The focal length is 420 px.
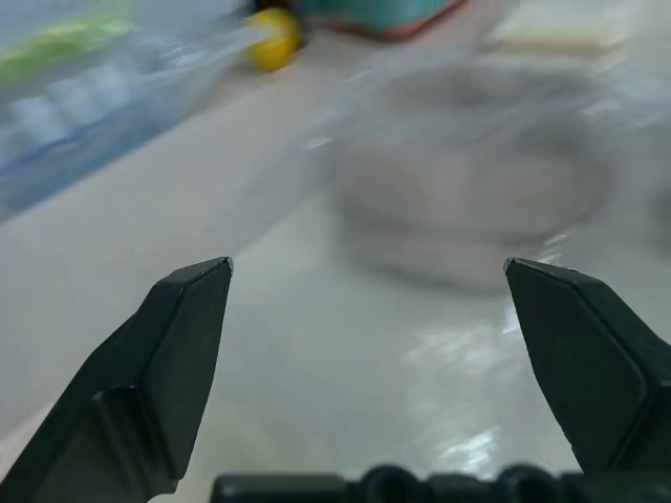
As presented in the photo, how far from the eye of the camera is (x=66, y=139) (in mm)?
404

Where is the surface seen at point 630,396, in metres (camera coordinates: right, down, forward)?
(0.044, 0.022, 0.061)

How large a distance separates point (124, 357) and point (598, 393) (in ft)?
0.249

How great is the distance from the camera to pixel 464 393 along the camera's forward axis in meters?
0.206

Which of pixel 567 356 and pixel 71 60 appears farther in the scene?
pixel 71 60

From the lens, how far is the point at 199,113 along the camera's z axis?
1.558ft

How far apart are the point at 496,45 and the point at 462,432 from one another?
1.393 ft

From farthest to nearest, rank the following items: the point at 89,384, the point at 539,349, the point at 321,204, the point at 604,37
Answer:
the point at 604,37 > the point at 321,204 > the point at 539,349 > the point at 89,384

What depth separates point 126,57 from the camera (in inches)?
16.06

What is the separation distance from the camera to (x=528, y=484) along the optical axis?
5.5 centimetres

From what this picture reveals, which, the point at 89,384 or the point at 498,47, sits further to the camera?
the point at 498,47

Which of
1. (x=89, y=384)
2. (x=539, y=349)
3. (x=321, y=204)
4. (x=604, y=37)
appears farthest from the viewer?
(x=604, y=37)

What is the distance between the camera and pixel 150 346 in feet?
0.207

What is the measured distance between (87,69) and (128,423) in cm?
44.0

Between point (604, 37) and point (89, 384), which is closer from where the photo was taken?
point (89, 384)

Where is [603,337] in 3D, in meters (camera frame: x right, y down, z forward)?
(0.044, 0.014, 0.067)

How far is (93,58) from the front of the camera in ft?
1.288

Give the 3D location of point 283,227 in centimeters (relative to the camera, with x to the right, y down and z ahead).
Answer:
(-3.8, -1.8, 30.9)

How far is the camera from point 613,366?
6.4cm

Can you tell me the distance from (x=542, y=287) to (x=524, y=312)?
0.035 ft

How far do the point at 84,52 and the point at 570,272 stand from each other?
0.460 meters

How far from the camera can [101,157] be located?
16.92 inches

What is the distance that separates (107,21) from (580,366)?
0.485 m
